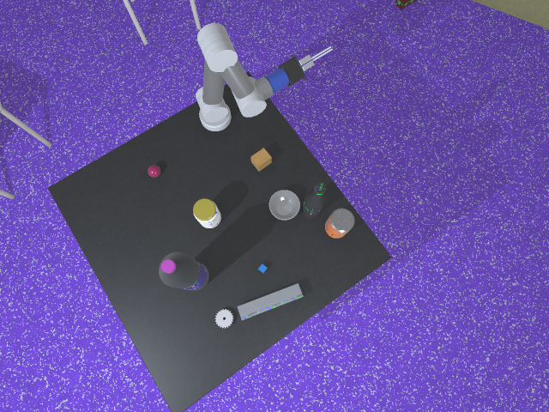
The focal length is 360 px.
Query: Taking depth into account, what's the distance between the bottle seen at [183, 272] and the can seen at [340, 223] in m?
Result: 0.47m
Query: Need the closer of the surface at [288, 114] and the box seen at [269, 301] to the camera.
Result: The box seen at [269, 301]
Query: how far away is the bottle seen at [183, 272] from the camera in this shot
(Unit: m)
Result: 0.86m
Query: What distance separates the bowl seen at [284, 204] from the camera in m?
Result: 1.18m
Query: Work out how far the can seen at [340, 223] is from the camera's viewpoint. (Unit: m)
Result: 1.06m
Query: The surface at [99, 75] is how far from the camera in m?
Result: 2.37m
